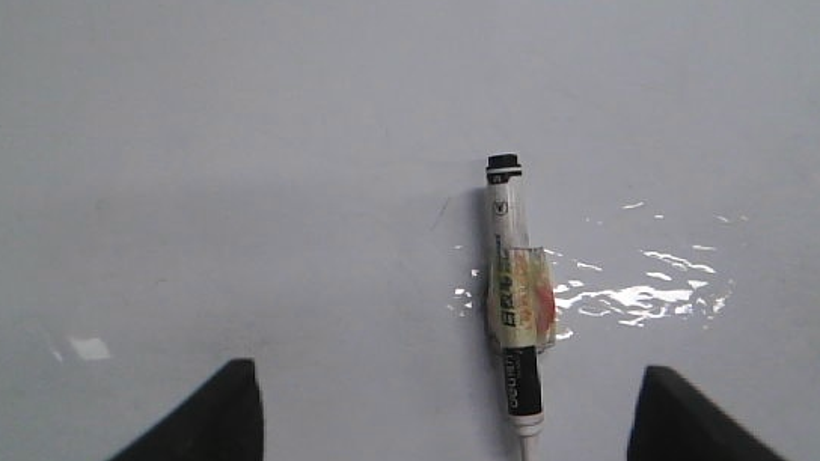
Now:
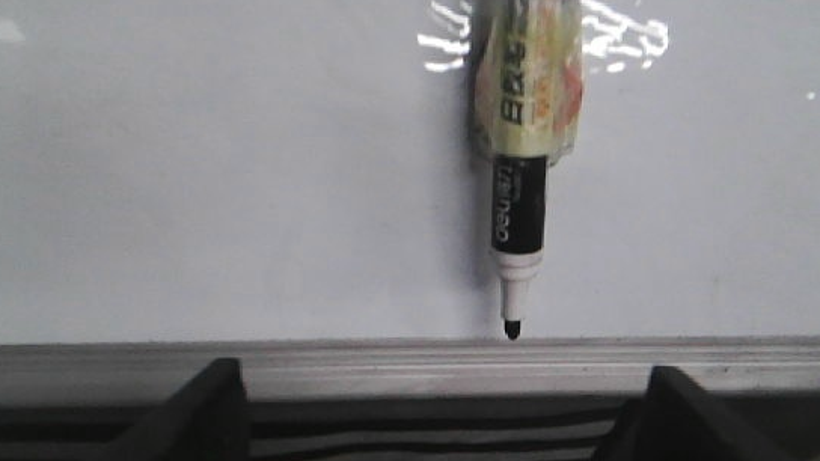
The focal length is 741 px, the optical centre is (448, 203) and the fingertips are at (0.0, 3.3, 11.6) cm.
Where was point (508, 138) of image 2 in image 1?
[508, 336]
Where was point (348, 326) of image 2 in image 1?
out of view
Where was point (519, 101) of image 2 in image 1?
[511, 312]
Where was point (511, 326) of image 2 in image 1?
out of view
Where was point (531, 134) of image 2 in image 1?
[522, 332]
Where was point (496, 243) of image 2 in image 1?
[511, 410]
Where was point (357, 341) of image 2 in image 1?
out of view
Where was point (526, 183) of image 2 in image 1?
[524, 364]
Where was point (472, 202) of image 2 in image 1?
[495, 389]
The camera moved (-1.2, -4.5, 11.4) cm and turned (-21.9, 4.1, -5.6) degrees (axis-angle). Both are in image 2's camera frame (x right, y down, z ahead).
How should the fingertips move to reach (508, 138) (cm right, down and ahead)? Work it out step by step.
In image 1: (508, 336)
Lens distortion: small
Without the rotation = (508, 336) rotated by (21.9, -4.1, 5.6) degrees = (455, 52)
Shift in y = 52 - 138 = -86 px
Pixels from centre = 52 - 203 = -151 px
Depth = (focal length * move down - pixels from centre * move ahead) / shift = (741 * (-4.5) - (-151) * 11.4) / (-86) = (-3334.5 - (-1721.4)) / (-86) = -1613.1 / (-86) = 18.8 cm
Right of the camera = (x - centre x) * depth / focal length = (508 - 448) * 18.8 / 741 = 1.5 cm
Down from the camera = (y - centre y) * depth / focal length = (138 - 203) * 18.8 / 741 = -1.6 cm
From the fingertips = (right, down, depth) - fingertips = (1.5, -1.6, 18.8) - (0.0, 3.3, 11.6) = (1.5, -4.9, 7.2) cm
Between the fingers? no
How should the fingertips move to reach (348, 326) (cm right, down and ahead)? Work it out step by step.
In image 1: out of view, so can't triangulate
Estimated depth ≈ 22.6 cm
Right of the camera = (x - centre x) * depth / focal length = (348 - 448) * 22.6 / 741 = -3.0 cm
Down from the camera = (y - centre y) * depth / focal length = (326 - 203) * 22.6 / 741 = 3.8 cm
From the fingertips = (right, down, depth) - fingertips = (-3.0, 3.8, 22.6) - (0.0, 3.3, 11.6) = (-3.0, 0.5, 11.0) cm
Between the fingers? no
